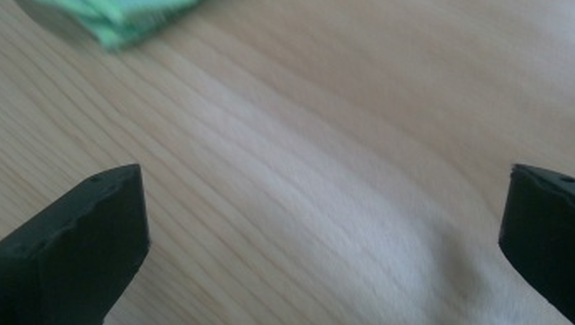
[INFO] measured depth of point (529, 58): 0.14 m
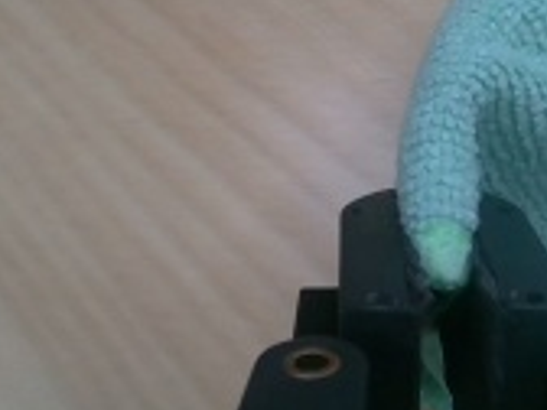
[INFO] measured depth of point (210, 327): 0.15 m
